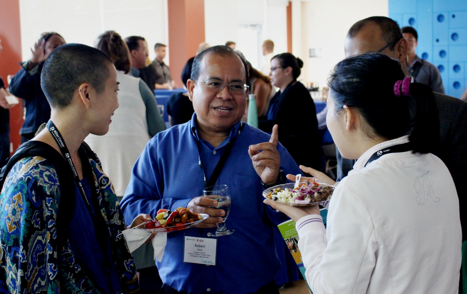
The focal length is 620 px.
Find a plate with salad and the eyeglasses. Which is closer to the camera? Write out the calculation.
Plate with salad: pixel (173, 220), depth ≈ 169.8 cm
Eyeglasses: pixel (221, 85), depth ≈ 190.3 cm
Comparison: 169.8 < 190.3
Closer to the camera: plate with salad
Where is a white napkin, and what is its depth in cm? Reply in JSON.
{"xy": [142, 237], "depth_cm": 171.4}
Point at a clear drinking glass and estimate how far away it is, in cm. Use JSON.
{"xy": [221, 204], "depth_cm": 172.6}
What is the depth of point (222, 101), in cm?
189.0
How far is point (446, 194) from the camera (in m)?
1.372
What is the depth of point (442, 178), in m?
1.384
